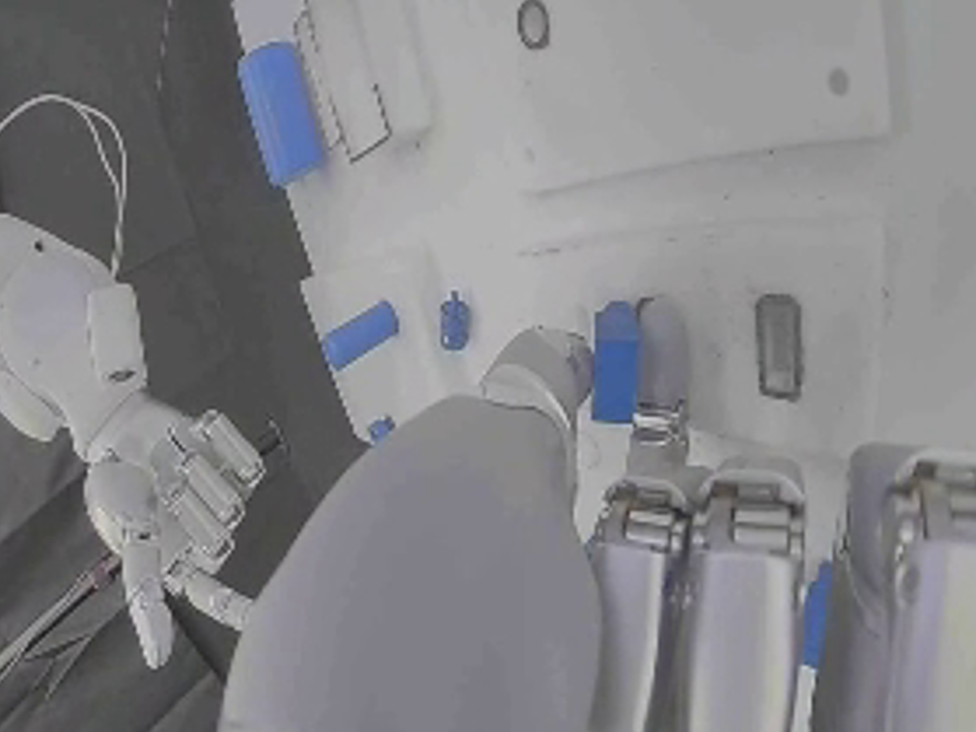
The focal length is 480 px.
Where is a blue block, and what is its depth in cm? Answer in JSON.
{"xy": [271, 78], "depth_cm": 18.5}
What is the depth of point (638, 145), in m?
0.11
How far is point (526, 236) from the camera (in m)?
0.16
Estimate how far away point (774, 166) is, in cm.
9.6
